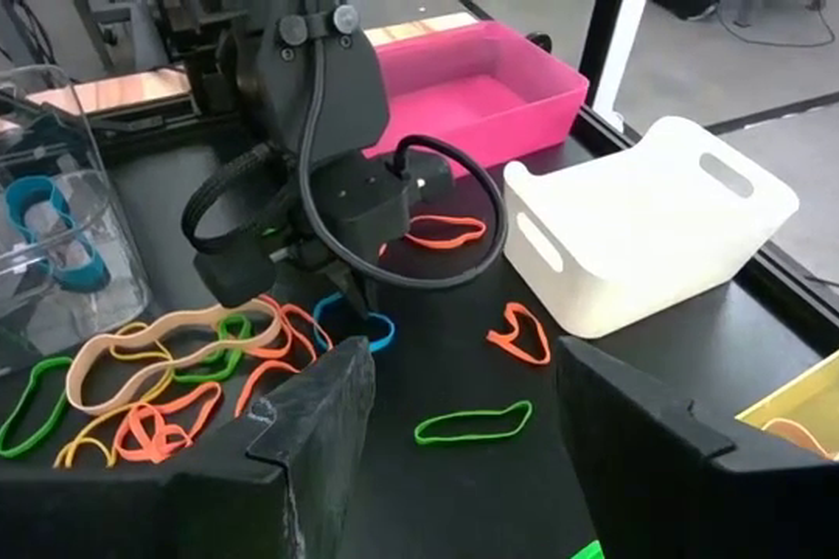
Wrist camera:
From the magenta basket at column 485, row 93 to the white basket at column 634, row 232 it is 27.4 centimetres.
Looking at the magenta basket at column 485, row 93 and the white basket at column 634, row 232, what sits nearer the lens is the white basket.
